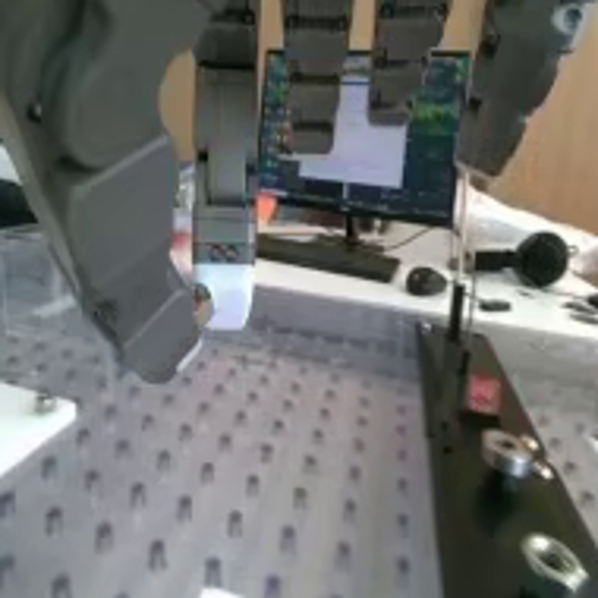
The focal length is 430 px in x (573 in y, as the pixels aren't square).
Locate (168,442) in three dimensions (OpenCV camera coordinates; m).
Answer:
(-0.075, 0.061, 0.247)

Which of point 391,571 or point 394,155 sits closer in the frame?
point 391,571

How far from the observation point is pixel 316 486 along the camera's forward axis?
0.738 feet

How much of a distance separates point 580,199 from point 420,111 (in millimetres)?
1745

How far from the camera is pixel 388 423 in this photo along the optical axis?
28.4 centimetres

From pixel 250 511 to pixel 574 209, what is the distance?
8.678 feet

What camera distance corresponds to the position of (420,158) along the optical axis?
1073 millimetres

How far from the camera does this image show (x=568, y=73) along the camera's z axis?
7.381ft

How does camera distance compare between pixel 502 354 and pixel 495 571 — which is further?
pixel 502 354

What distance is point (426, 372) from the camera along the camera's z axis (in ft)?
1.13

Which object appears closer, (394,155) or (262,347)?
(262,347)

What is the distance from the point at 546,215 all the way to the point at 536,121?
38.9 centimetres

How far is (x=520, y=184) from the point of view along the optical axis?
2.36m

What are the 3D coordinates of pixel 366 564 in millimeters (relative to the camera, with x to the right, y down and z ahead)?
(29, 85, 184)

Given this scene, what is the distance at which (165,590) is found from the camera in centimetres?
16.5

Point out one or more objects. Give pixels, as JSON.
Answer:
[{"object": "smaller nut", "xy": [203, 294]}]

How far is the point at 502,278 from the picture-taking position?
1.02 m

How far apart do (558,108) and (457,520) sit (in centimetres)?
260.0
